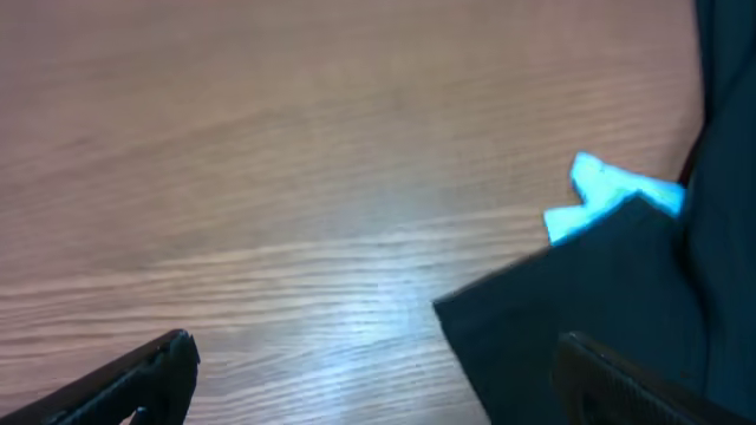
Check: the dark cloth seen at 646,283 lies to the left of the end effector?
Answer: no
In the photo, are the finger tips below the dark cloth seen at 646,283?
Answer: Yes.
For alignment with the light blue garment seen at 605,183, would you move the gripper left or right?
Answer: Confirmed: right.
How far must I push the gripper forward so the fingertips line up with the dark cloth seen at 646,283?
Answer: About 122 millimeters, forward only.
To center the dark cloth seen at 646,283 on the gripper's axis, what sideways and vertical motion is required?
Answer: The alignment correction needed for the dark cloth seen at 646,283 in the gripper's frame is 166 millimeters to the right and 66 millimeters down.
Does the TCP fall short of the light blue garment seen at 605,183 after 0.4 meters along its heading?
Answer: no
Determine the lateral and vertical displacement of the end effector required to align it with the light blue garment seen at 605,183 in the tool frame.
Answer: You'd move 159 millimeters to the right and 21 millimeters down.
